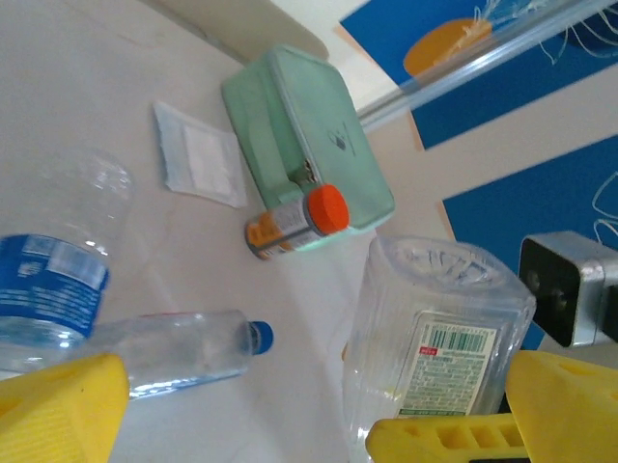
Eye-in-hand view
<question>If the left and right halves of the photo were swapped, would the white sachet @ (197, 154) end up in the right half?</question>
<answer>Yes.</answer>
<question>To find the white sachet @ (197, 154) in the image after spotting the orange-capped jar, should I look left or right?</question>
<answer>Left.</answer>
